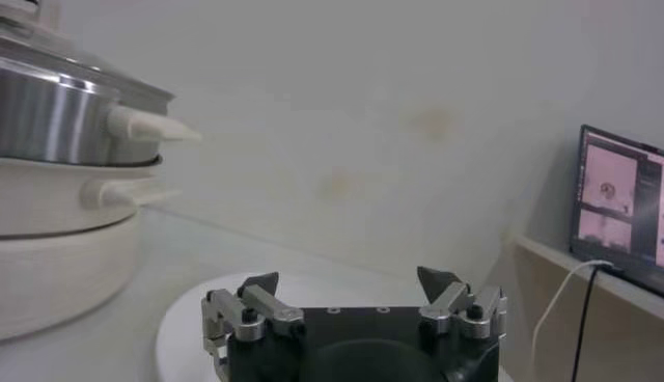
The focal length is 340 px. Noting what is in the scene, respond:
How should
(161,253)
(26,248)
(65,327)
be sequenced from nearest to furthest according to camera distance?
(26,248)
(65,327)
(161,253)

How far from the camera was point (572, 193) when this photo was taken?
0.639 meters

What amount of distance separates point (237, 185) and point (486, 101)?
1.702ft

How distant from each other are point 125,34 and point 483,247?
32.06 inches

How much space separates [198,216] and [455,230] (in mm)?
521

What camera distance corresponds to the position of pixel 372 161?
0.678 m

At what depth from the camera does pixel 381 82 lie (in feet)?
2.159

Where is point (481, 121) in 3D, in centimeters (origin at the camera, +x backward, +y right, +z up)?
(-68.1, 29.5, 15.1)

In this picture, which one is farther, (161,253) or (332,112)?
(332,112)

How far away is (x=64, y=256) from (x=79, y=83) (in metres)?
0.135

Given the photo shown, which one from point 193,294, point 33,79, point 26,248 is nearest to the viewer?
point 33,79

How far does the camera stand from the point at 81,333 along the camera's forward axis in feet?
0.974

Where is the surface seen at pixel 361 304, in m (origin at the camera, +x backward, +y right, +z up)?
(-0.498, 0.039, -0.156)

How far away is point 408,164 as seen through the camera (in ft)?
2.242

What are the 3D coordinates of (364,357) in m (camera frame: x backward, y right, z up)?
(-0.128, 0.011, -0.060)

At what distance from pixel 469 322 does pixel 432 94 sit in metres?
0.591

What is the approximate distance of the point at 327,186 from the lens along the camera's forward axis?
678 mm

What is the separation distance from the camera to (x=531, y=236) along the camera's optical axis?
2.371 feet

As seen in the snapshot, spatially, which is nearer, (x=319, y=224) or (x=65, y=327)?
(x=65, y=327)

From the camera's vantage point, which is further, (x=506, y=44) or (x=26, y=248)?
(x=506, y=44)

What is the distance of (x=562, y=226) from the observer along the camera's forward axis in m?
0.724

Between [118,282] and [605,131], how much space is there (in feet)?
2.780

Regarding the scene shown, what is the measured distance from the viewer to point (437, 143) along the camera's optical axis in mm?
682
